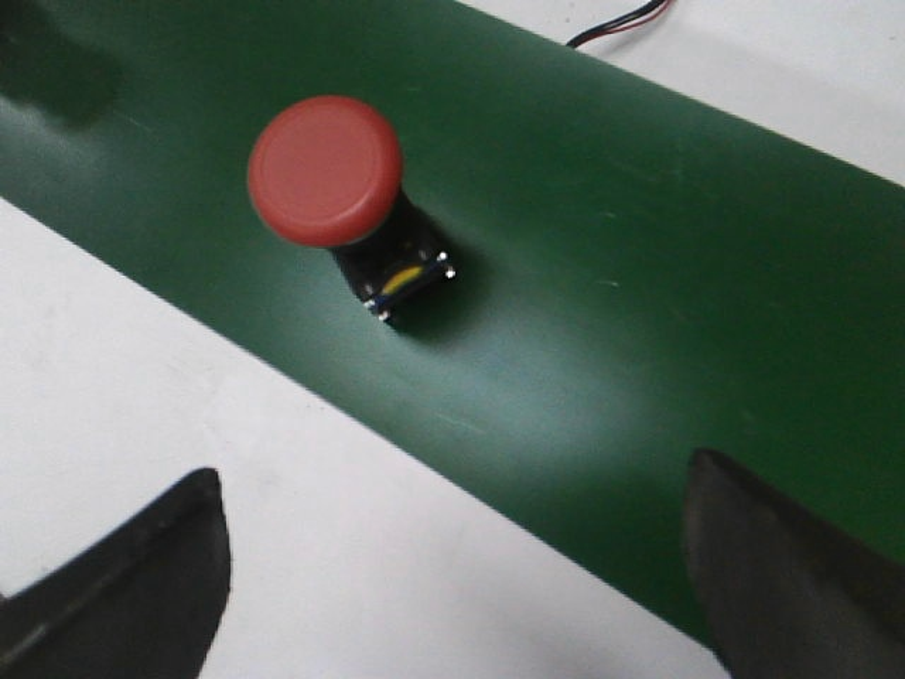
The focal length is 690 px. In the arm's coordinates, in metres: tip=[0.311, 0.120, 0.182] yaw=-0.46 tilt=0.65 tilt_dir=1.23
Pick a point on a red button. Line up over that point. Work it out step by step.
Red button: at (325, 166)
Going straight down, the gripper lands at: (494, 520)
Gap right in the image ≈ -0.032 m
Gap up in the image ≈ 0.078 m
Image right, in the arm's axes = (cos(yaw), sin(yaw)) = (cos(-0.46), sin(-0.46)) = (0.896, -0.444)
Image up, in the arm's axes = (-sin(yaw), cos(yaw)) = (0.444, 0.896)
Move = gap right * image right + gap up * image up = -0.032 * (0.896, -0.444) + 0.078 * (0.444, 0.896) = (0.006, 0.084) m
Target = tip + move = (0.311, 0.120) + (0.006, 0.084) = (0.317, 0.204) m
Distance to move = sqrt(0.006^2 + 0.084^2) = 0.084 m
Already lined up (within 0.02 m)? 0.084 >= 0.02, so no
